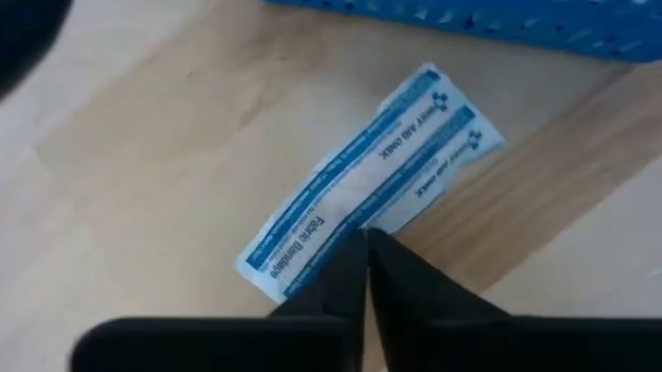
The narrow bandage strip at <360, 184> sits ten centimetres from the camera.
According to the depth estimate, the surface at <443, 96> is ten centimetres from the camera.
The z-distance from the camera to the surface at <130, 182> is eleven centimetres.
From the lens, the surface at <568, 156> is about nine centimetres away.
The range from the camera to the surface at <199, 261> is ten centimetres.
